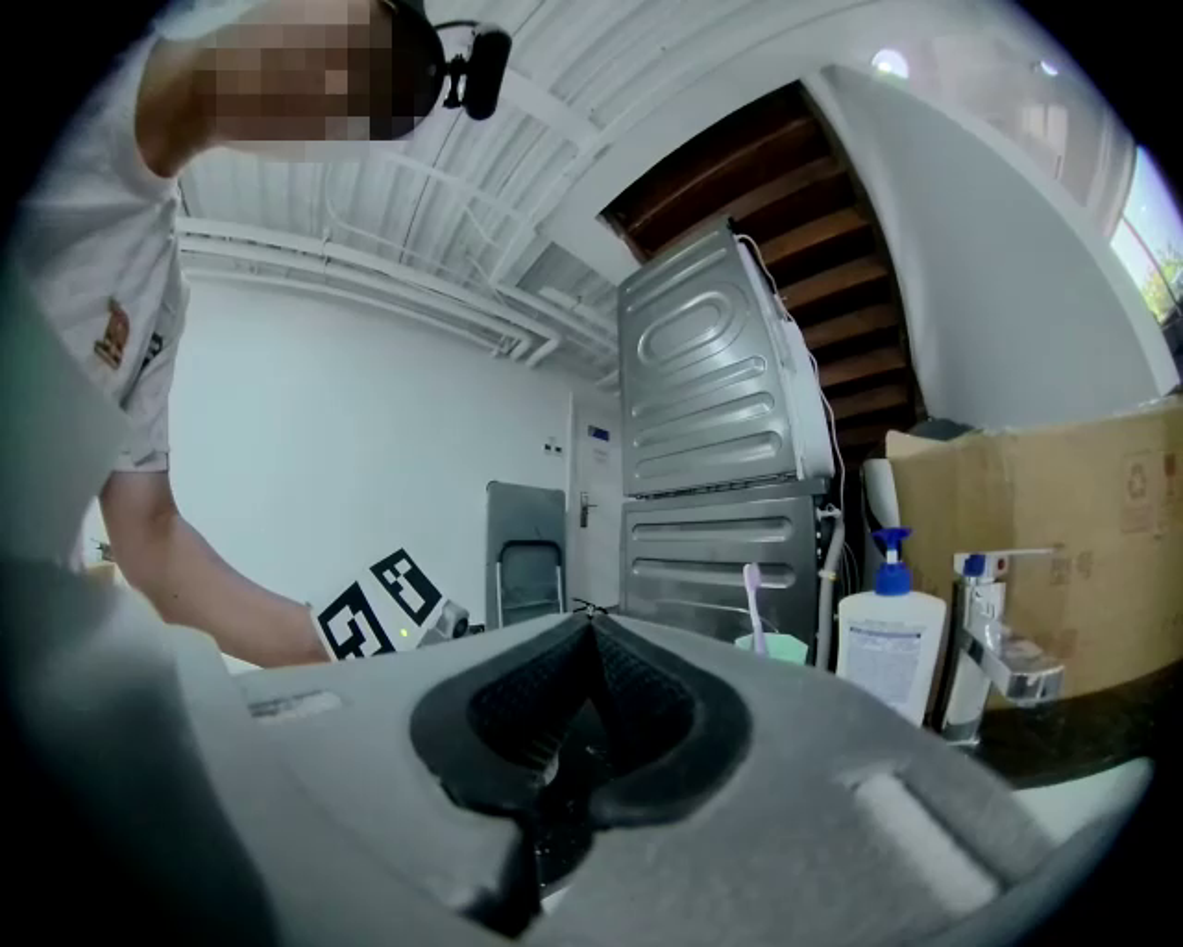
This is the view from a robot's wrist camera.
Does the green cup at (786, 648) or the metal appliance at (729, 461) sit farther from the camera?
the metal appliance

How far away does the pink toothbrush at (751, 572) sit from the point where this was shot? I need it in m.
0.296 m

